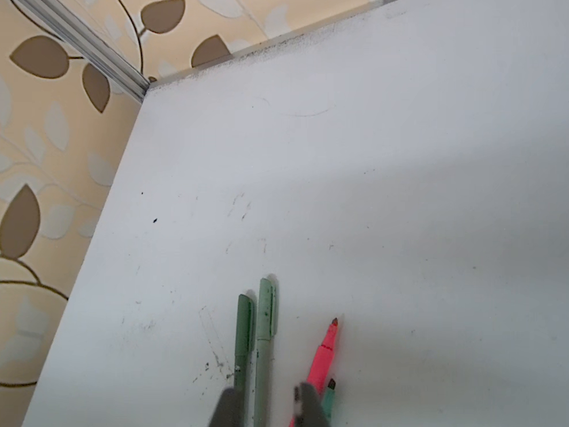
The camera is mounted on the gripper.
The grey-green pen @ column 263, row 360 is how far from the camera, in centimetres?
37.9
The pink marker @ column 320, row 372 is how far from the camera, in centimetres?
34.3
The surface at column 277, row 98 is how far from the camera, in centimetres?
53.1
The surface at column 39, row 409 is how far from the camera, in centimetres?
52.9
The surface at column 378, row 114 is how far from the camera, in centimetres?
43.2
